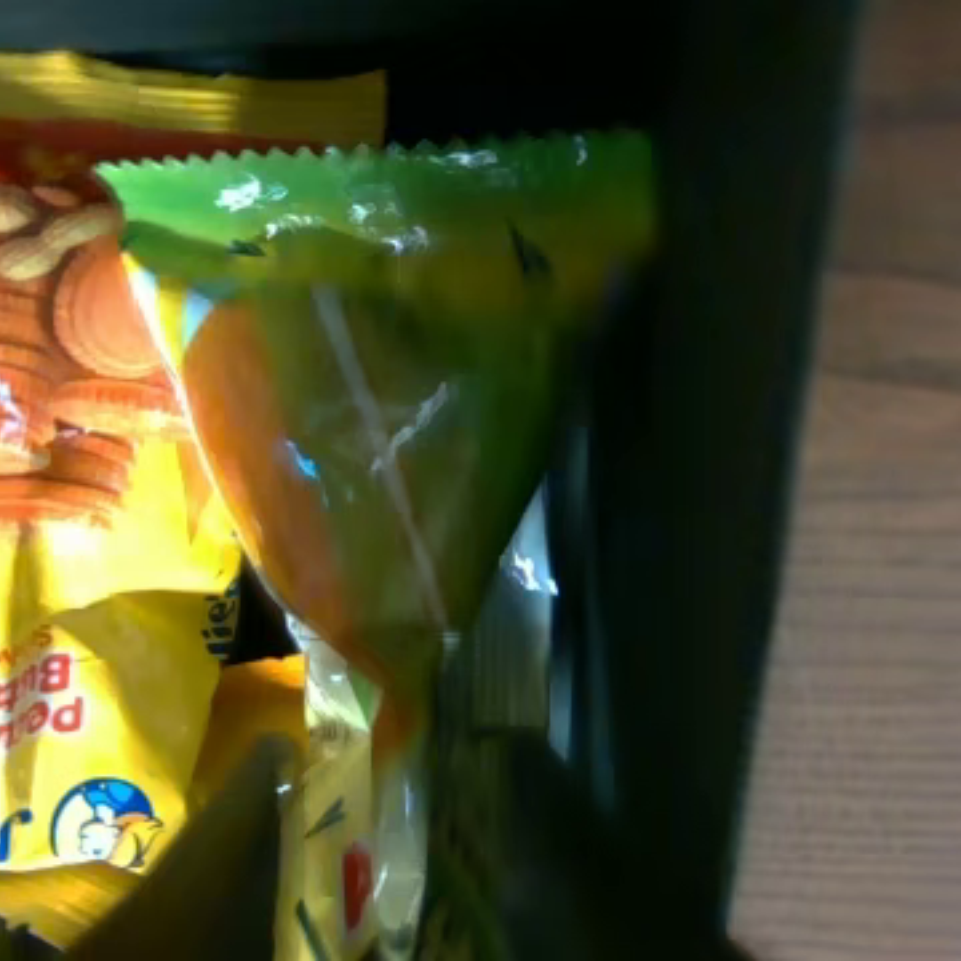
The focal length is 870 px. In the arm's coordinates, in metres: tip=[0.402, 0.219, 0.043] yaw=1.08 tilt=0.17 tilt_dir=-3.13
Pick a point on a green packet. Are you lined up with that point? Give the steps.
Green packet: pixel (375, 289)
Going straight down, the gripper lands at: (385, 794)
Error right in the image ≈ -0.002 m
Error up in the image ≈ 0.055 m
Image right, in the arm's axes = (cos(yaw), sin(yaw)) = (cos(1.08), sin(1.08)) = (0.471, 0.882)
Image up, in the arm's axes = (-sin(yaw), cos(yaw)) = (-0.882, 0.471)
Move = error right × image right + error up × image up = -0.002 × (0.471, 0.882) + 0.055 × (-0.882, 0.471) = (-0.049, 0.024) m
Target = tip + move = (0.402, 0.219) + (-0.049, 0.024) = (0.353, 0.243) m
Distance to move = √((-0.049)² + 0.024²) = 0.055 m
Lined up (within 0.02 m)? 0.055 ≥ 0.02, so no
